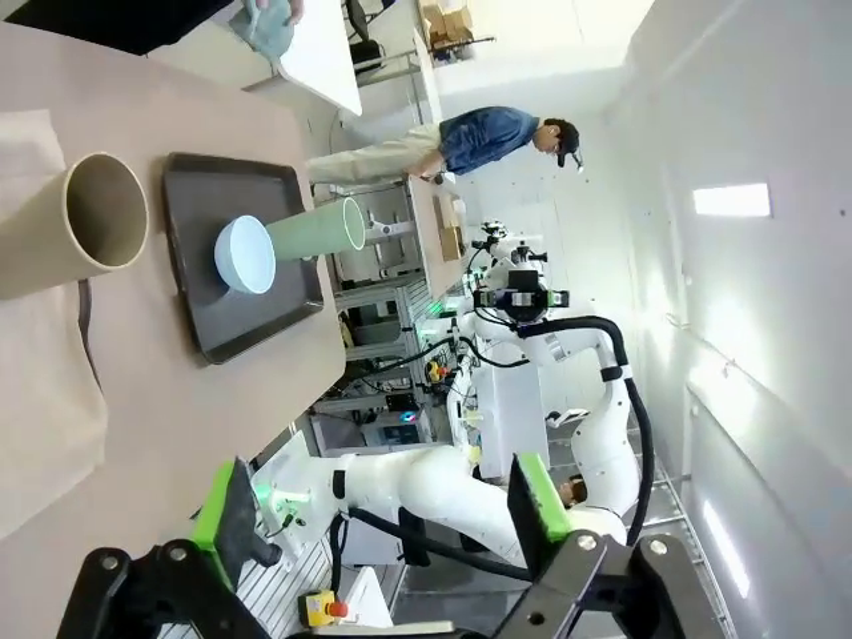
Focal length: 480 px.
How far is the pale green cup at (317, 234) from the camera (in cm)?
77.5
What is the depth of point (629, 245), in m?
4.880
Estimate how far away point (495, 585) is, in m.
3.459
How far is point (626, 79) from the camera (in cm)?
406.3
